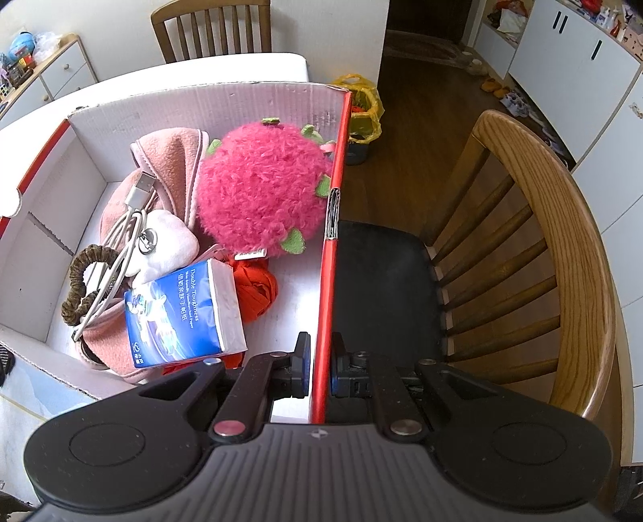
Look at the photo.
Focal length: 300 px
[request] Length of the straight line joining the spot at pixel <397, 164> and the spot at pixel <212, 270> (mm)?
[reply] 1246
[request] how much further is the spot at pixel <397, 164> than the spot at pixel <212, 270> from the cam
(in mm)
[reply] 1091
[request] Is the camera more than 17 millimetres away from the spot at pixel <521, 447>? (Y/N)
[reply] Y
[request] Tell me the distance from the viewpoint to the spot at pixel <508, 63>. (in mm)
[reply] 1526
[request] Based on this photo, what's the distance between the spot at pixel <521, 447> and the spot at pixel <535, 423> (mm)?
[reply] 10
[request] What's the additional depth of the spot at pixel <118, 92> compared with the spot at pixel <319, 128> (mm)?
[reply] 183
[request] camera to the spot at pixel <535, 423> distance pls
(in mm)
[reply] 47
